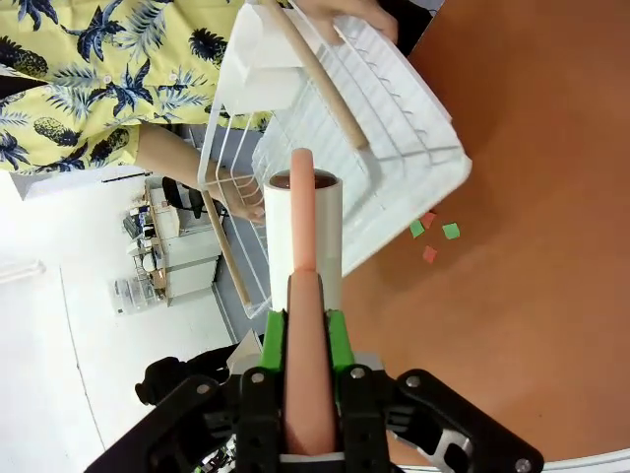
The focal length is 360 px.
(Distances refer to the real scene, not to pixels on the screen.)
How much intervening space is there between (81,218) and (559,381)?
208.20 inches

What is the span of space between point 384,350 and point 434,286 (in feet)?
0.675

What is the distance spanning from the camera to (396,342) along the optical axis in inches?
24.51

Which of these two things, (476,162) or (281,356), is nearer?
(281,356)

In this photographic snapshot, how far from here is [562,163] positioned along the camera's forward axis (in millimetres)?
306

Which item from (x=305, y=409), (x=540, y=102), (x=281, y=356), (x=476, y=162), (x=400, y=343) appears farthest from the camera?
(x=400, y=343)

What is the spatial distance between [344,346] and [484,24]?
0.412 meters

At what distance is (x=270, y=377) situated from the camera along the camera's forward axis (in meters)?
0.104

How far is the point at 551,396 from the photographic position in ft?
1.157

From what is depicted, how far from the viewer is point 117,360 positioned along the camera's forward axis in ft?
14.315

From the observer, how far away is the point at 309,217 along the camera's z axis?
16.6 cm

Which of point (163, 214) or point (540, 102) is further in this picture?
point (163, 214)

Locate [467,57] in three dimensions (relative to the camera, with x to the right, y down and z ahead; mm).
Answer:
(188, -229, 372)

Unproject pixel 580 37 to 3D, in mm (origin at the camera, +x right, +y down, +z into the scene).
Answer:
(267, -207, 242)

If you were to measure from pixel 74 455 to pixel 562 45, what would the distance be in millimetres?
5774

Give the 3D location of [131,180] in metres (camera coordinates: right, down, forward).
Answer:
(-2.461, -0.836, 4.300)

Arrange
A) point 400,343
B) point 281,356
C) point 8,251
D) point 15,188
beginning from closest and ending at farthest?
point 281,356
point 400,343
point 15,188
point 8,251

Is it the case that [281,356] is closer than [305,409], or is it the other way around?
[305,409]

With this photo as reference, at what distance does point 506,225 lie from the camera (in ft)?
1.270

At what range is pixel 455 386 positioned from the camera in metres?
0.505

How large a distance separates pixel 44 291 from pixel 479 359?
18.972 ft

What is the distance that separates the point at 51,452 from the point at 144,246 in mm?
3373

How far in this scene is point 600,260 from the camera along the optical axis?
28.5 cm
